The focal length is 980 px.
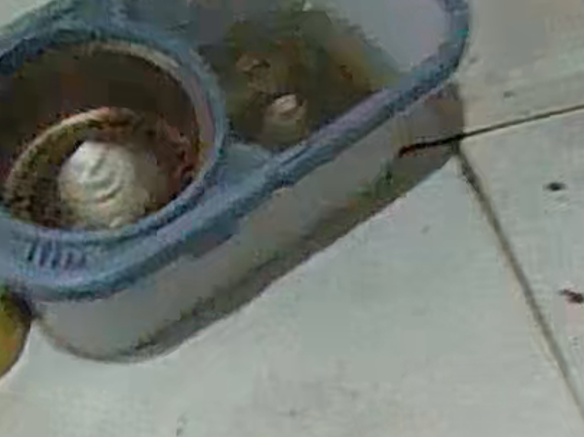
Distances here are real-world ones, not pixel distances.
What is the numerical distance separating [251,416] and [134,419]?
0.099 metres

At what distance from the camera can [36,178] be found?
2.588ft

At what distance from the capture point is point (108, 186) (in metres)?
0.773

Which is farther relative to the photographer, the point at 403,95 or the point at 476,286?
the point at 476,286

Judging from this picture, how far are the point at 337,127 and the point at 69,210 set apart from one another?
221mm

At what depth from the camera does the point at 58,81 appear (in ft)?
2.608

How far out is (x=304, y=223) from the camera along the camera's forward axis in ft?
2.999

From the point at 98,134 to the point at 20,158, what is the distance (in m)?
0.068

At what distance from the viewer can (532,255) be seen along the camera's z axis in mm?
923

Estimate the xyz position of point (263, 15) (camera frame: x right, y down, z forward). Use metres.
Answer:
(-0.026, -0.186, 0.897)

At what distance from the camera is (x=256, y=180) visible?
28.87 inches

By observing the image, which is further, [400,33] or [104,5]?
[400,33]

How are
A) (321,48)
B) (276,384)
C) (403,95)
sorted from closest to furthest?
(403,95) < (276,384) < (321,48)

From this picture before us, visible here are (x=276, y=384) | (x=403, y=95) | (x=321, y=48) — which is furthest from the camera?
(x=321, y=48)

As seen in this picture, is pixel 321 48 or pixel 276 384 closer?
pixel 276 384

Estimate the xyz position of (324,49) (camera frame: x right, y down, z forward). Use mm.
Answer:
(30, -159, 925)

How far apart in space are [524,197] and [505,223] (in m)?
0.035

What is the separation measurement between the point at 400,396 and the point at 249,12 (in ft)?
1.202

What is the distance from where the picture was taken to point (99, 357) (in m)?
0.839

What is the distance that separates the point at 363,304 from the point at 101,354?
0.235 meters

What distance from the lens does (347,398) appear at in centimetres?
83.2

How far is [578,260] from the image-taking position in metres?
0.930

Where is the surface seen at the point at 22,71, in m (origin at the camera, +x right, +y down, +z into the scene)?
(-0.216, -0.118, 0.774)
